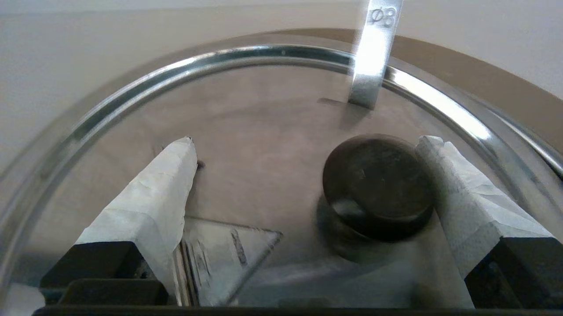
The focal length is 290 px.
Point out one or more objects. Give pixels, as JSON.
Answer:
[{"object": "knob", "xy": [378, 184]}]

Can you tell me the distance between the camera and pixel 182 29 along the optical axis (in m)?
0.221

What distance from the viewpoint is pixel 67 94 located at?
18.7 cm

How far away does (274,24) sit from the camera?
0.226 meters
